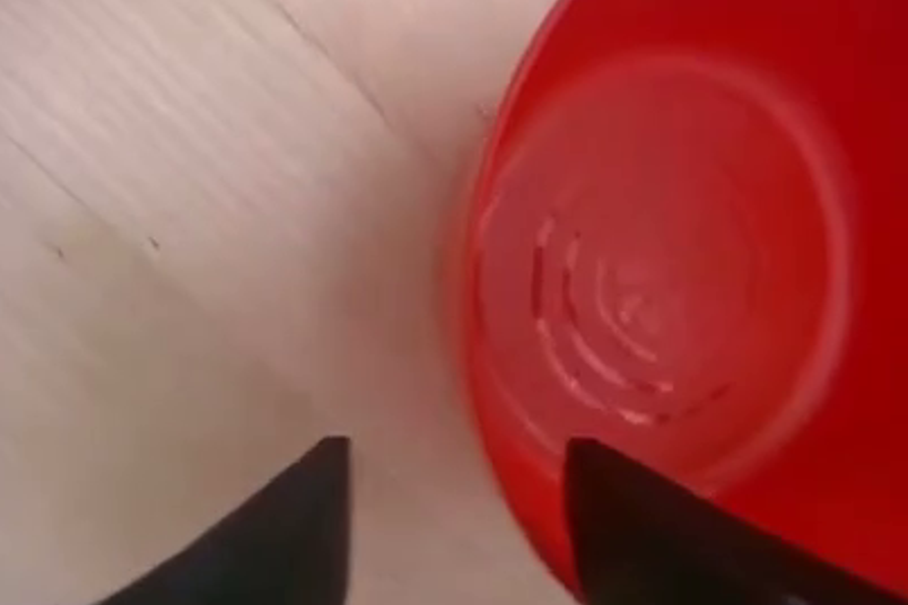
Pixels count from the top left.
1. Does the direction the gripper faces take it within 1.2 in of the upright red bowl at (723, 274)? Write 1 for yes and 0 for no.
0
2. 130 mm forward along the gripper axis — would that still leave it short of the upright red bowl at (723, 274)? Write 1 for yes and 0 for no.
0
